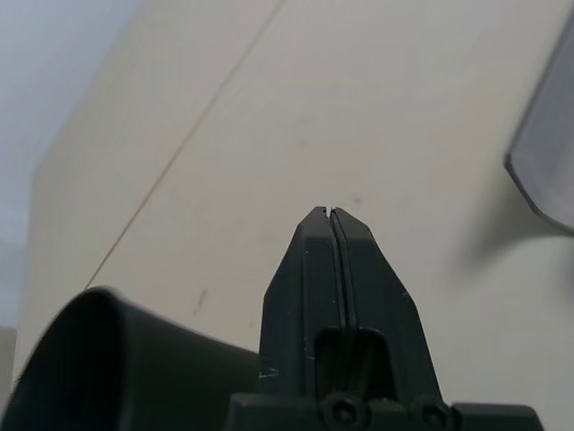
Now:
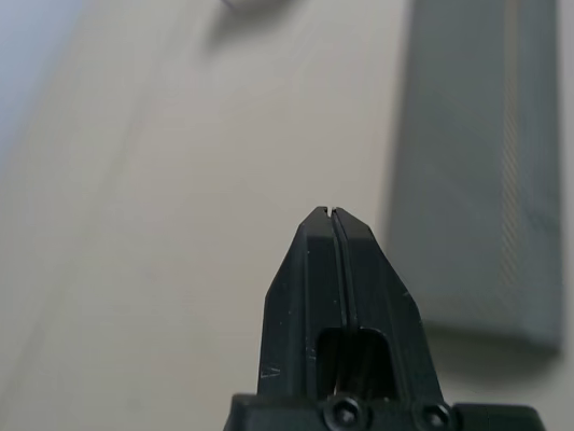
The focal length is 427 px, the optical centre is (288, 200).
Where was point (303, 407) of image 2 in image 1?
on the gripper
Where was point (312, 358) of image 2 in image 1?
on the gripper
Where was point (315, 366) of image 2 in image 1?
on the gripper
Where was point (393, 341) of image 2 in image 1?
on the gripper
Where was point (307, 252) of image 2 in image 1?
on the gripper
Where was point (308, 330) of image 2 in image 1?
on the gripper
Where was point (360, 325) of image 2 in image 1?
on the gripper
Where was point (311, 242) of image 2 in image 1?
on the gripper
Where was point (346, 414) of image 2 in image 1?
on the gripper
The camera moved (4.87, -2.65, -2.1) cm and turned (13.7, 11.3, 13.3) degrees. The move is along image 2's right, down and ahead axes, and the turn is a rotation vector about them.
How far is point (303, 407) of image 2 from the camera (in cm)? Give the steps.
Same point in image 1: it moves with the camera, so can't triangulate
Depth ≈ 5.8 cm
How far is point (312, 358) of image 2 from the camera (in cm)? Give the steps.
Same point in image 1: it moves with the camera, so can't triangulate
Depth ≈ 7.1 cm
